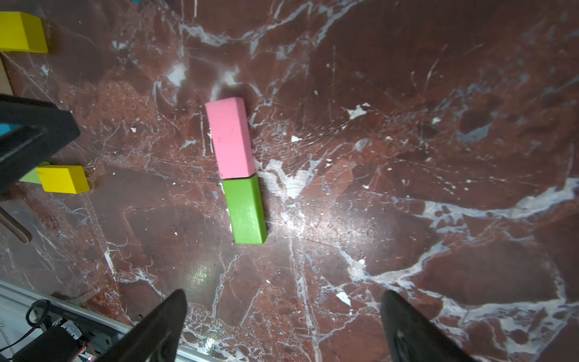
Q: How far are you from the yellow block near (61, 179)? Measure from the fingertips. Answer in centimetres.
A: 31.0 cm.
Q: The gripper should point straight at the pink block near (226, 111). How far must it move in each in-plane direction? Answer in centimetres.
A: Left by 4.7 cm and up by 6.2 cm.
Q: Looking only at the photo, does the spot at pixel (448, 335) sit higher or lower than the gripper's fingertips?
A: Lower.
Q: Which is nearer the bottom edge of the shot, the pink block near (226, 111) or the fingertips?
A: The fingertips.
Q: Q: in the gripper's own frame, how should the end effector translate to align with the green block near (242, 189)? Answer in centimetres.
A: Left by 3.7 cm and up by 0.2 cm.
